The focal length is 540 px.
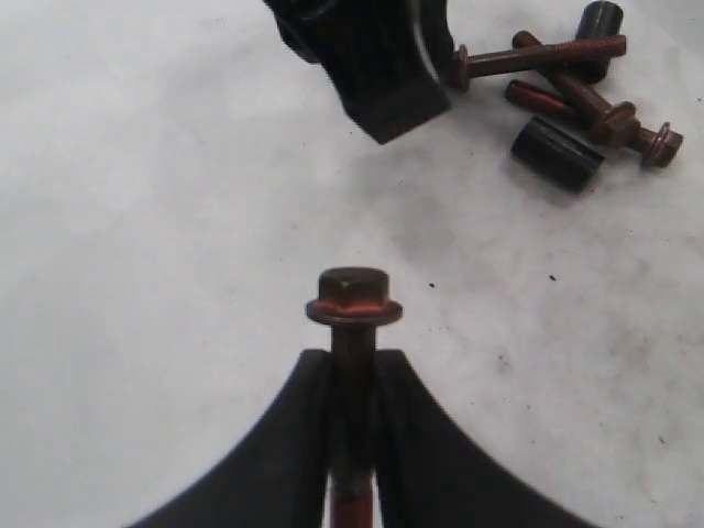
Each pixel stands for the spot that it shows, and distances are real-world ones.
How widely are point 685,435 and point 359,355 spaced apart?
155 millimetres

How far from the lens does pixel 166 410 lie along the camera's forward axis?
0.698 feet

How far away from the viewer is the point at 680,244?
0.220m

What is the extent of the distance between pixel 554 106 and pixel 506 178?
1.50 inches

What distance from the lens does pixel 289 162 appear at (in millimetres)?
244

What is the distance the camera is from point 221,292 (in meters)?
0.227

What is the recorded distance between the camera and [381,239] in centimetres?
23.0

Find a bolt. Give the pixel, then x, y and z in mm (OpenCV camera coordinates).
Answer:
(352, 300), at (0, 12, 110)

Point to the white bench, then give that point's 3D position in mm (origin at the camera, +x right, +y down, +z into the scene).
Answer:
[133,220], at (-96, -9, 240)

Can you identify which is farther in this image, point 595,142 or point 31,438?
point 595,142

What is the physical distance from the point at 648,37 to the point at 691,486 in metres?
0.192

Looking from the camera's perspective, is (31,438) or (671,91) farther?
(671,91)

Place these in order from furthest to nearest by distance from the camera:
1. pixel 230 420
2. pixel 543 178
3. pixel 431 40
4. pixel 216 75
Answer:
pixel 216 75, pixel 543 178, pixel 230 420, pixel 431 40

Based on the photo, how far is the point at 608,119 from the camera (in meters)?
0.212

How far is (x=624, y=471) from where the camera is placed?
0.640 feet

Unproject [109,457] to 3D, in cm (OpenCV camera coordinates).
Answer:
(-9.3, 8.3, 20.8)

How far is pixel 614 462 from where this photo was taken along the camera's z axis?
196mm

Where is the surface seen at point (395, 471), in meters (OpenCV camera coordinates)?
(0.007, 0.036, 0.085)

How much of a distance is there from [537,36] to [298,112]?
0.118 metres
